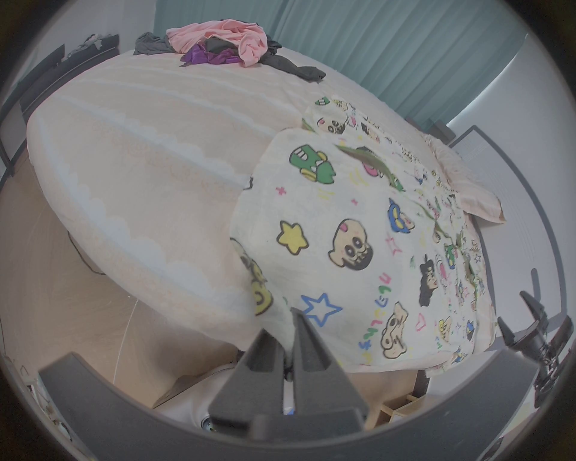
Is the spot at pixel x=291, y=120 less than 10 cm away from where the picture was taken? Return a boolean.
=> false
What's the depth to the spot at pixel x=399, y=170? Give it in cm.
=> roughly 22.4 cm
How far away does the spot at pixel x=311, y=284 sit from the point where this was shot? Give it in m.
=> roughly 0.092 m
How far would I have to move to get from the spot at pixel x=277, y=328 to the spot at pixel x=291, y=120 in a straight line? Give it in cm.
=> roughly 21.3 cm
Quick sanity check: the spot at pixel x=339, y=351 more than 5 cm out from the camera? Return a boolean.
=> true
